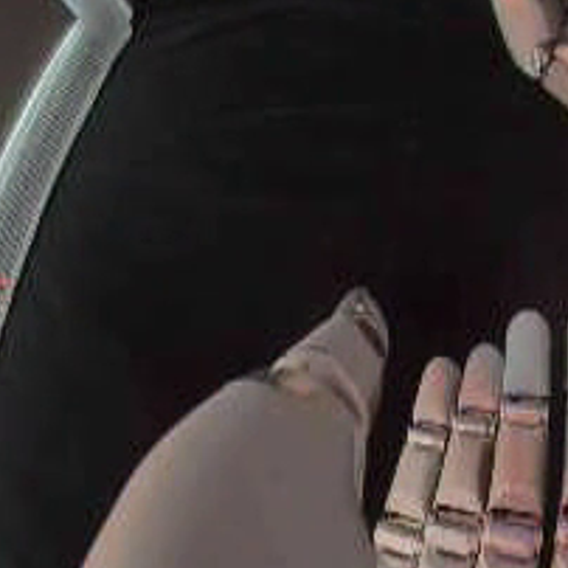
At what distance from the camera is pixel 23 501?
701 millimetres

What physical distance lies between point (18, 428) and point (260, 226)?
71.9 centimetres

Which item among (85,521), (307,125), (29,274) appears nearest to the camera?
(85,521)

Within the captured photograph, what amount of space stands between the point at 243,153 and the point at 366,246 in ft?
1.220

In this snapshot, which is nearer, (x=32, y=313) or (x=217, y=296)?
(x=217, y=296)

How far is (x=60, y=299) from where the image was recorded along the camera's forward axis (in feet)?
3.039

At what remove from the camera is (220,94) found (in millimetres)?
1009

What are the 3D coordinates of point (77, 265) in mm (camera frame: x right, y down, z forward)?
(-541, -67, 951)

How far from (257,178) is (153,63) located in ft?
2.864

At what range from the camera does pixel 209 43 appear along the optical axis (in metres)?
1.210

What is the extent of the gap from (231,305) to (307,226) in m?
0.166

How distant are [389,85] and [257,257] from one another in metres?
0.393

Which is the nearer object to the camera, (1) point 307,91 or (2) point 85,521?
(2) point 85,521

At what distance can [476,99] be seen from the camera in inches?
25.82

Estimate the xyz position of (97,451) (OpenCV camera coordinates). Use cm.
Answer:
(-36.3, 23.2, 65.0)

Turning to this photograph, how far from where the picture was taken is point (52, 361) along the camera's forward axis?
836 millimetres

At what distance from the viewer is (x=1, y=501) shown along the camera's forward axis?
0.743 metres

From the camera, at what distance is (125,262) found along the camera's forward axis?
2.790ft

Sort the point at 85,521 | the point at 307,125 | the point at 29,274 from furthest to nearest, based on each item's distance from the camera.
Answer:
the point at 29,274 > the point at 307,125 > the point at 85,521

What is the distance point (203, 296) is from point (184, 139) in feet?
1.464

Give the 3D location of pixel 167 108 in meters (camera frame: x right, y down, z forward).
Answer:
(-0.341, -0.431, 1.110)

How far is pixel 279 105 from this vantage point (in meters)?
0.871

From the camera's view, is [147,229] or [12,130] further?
[12,130]
